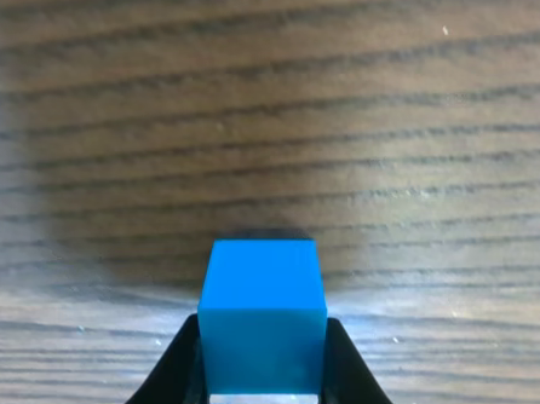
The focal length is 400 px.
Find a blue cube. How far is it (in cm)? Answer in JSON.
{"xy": [263, 305], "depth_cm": 7.7}
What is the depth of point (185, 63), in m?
0.084
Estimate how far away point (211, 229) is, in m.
0.101
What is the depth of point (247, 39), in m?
0.082
